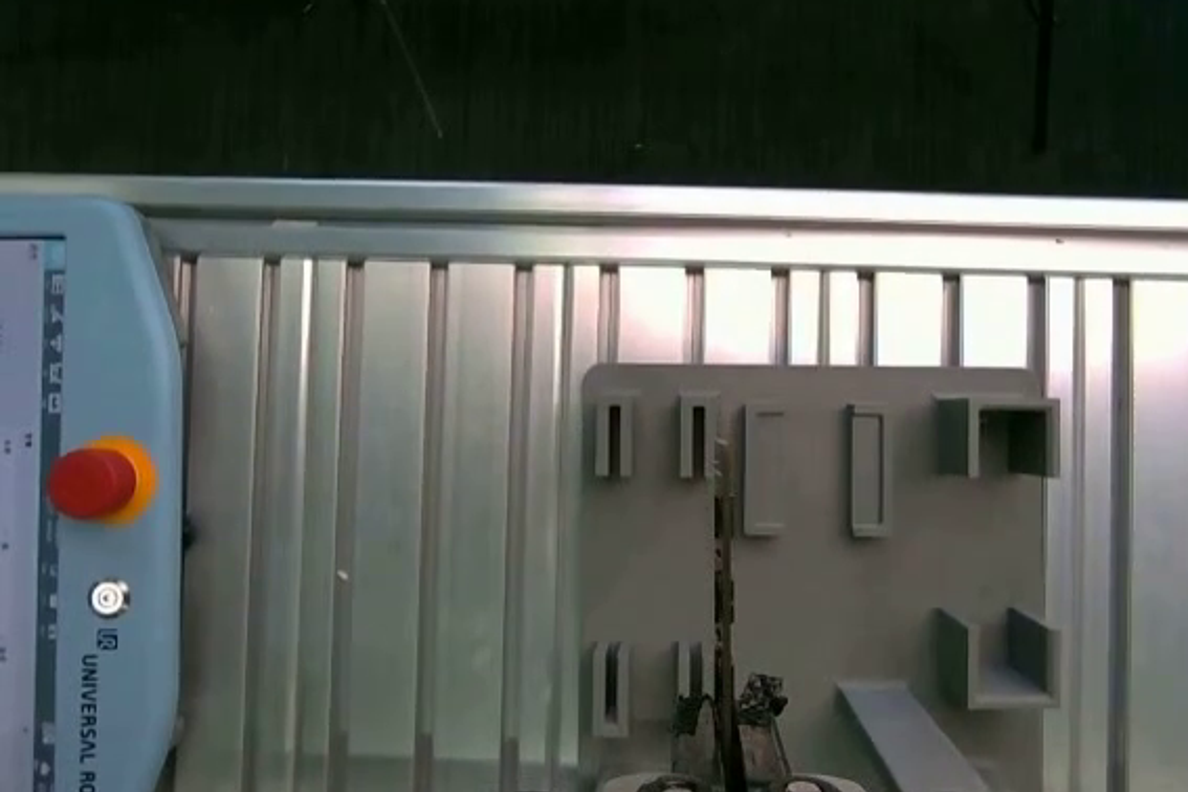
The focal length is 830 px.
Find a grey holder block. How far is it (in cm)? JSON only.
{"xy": [990, 434], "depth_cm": 37.4}
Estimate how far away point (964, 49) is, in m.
1.18
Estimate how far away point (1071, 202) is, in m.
0.38
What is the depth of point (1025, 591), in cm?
37.1
